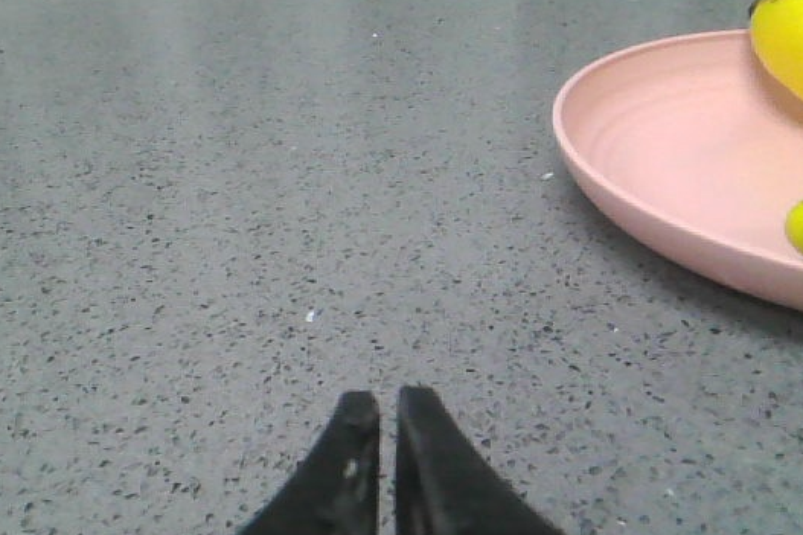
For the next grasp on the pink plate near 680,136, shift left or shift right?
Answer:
Right!
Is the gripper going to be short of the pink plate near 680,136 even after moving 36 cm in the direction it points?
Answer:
No.
